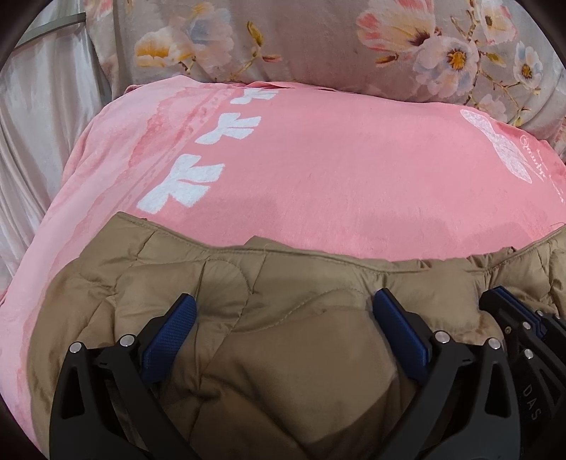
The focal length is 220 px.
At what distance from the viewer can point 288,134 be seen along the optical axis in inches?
11.78

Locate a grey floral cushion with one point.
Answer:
[318, 42]

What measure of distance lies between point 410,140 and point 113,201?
44.8cm

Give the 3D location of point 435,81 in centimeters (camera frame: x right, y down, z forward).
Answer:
(37.4, -36.0, 33.8)

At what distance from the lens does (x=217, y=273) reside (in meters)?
0.12

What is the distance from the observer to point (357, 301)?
0.10 meters

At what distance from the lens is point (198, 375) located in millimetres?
75

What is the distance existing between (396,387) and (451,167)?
298 millimetres

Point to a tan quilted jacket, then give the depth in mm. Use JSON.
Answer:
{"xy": [301, 372], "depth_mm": 69}

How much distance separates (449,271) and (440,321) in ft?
0.12

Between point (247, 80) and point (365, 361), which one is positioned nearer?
point (365, 361)

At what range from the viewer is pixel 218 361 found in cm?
7.7

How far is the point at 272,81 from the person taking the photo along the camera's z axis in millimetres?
449

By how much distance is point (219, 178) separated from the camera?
0.24 m

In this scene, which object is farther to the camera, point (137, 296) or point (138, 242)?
point (138, 242)

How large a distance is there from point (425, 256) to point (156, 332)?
0.638 feet

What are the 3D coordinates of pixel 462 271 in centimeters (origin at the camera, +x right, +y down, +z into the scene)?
(11.6, 2.8, 10.3)

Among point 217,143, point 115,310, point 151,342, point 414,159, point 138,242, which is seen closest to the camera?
point 151,342

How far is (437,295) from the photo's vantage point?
95 millimetres

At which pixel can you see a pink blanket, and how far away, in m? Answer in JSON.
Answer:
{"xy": [318, 170], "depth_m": 0.241}
